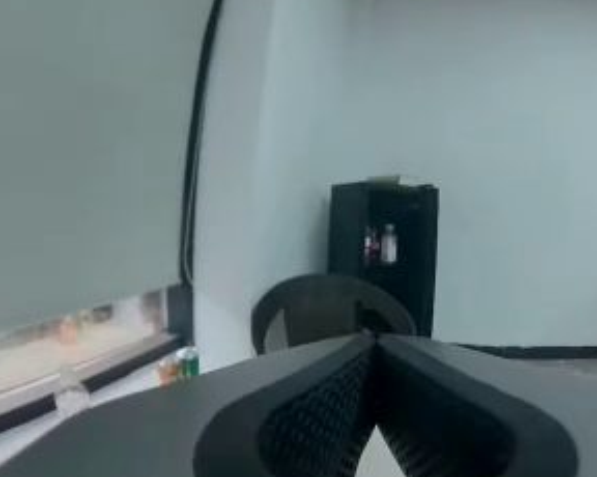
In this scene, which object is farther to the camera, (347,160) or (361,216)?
(347,160)

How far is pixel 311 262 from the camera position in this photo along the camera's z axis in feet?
5.297

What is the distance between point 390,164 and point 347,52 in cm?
82.5

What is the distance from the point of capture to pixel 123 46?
776mm

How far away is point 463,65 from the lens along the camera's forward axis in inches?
64.50

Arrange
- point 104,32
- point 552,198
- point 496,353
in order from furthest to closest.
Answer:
point 496,353 > point 552,198 > point 104,32

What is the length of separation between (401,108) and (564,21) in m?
1.375

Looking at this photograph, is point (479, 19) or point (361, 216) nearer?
point (361, 216)

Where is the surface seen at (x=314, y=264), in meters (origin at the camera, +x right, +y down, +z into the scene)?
(0.077, 0.134, 1.632)

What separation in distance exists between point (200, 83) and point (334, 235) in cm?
94.3

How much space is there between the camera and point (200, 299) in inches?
46.76

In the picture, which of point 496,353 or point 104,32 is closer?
point 104,32

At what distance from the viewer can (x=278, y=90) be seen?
3.640ft

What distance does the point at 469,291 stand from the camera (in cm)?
180.9

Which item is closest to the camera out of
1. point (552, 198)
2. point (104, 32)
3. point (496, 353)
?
point (104, 32)

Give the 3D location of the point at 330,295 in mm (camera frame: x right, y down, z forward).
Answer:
(120, 223, 1227)

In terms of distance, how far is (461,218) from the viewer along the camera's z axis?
5.828 feet

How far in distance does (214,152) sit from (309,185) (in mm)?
542

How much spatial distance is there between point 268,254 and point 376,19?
1.832m

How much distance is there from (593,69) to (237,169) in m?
2.297

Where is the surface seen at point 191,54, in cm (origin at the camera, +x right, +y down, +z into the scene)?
(-41.7, -64.4, 102.6)

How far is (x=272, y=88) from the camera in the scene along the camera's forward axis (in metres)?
1.067

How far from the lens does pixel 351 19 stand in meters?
1.810
